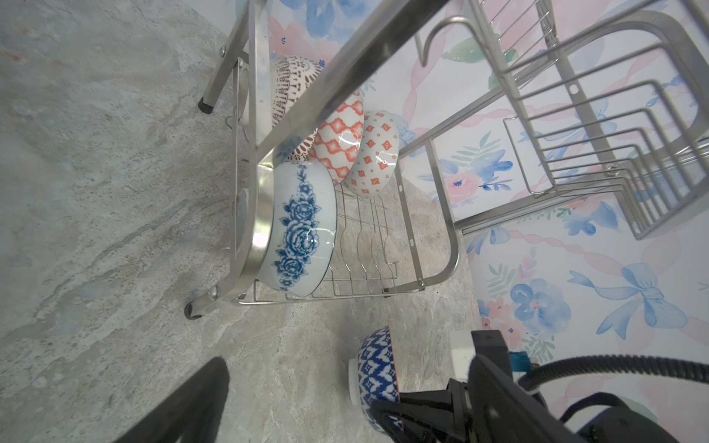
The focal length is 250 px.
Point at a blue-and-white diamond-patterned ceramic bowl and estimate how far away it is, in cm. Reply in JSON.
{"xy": [377, 367], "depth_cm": 27.2}
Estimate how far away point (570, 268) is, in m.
0.70
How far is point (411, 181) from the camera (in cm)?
69.7
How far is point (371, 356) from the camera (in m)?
0.28
